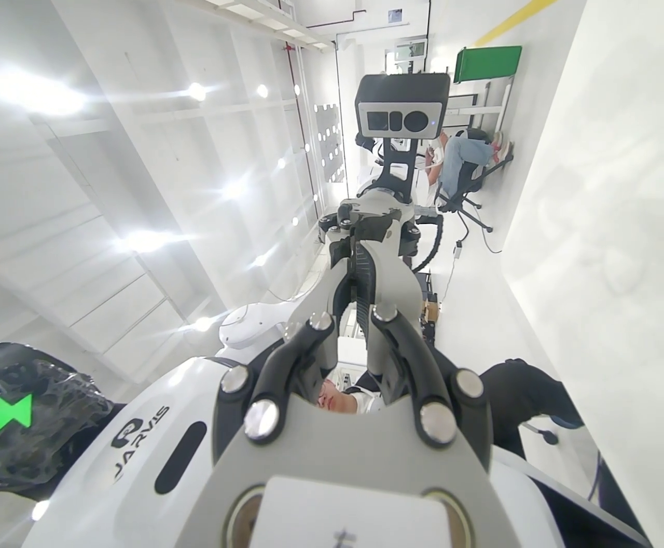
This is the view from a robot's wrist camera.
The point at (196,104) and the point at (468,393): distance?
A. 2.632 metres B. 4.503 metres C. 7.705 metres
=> B
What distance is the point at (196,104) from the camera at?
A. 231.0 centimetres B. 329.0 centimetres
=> B
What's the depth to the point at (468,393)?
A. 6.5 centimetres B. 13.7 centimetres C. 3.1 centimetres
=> A
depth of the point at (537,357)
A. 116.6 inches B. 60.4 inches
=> B
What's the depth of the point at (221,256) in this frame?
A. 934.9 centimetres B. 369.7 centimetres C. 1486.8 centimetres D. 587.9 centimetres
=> B
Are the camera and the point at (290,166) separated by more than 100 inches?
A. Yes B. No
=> A
